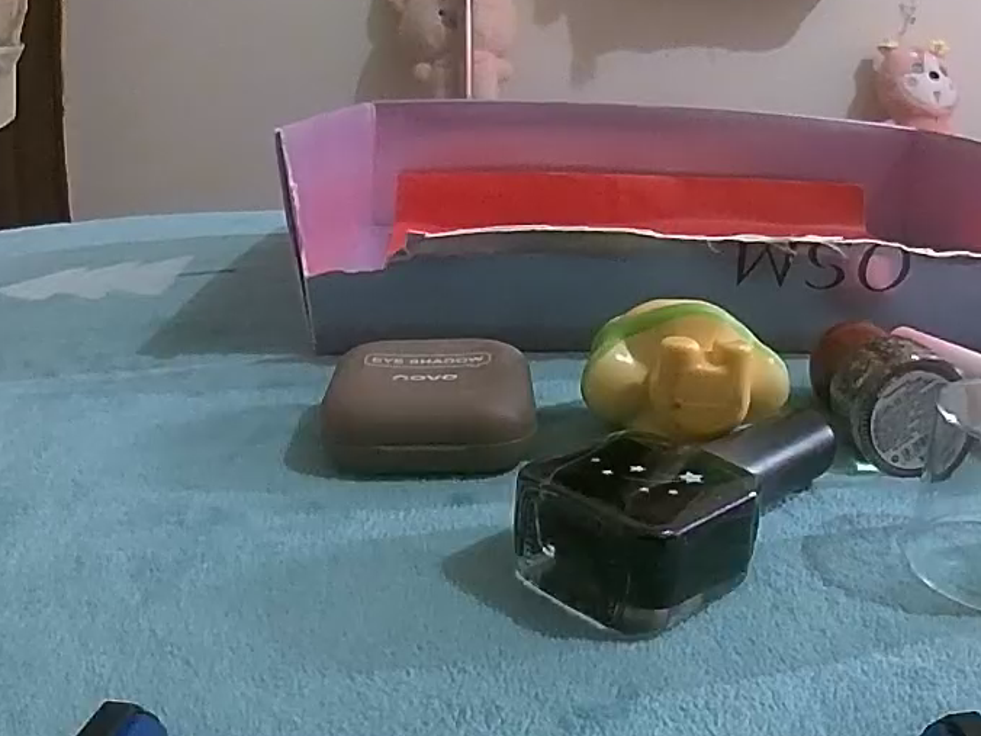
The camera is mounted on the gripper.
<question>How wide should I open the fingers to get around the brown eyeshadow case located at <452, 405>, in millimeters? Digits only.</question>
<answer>47</answer>
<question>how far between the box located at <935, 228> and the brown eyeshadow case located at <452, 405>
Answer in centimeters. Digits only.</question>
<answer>37.1</answer>
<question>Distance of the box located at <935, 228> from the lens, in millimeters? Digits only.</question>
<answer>451</answer>
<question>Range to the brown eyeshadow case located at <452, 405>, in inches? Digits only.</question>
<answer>7.6</answer>
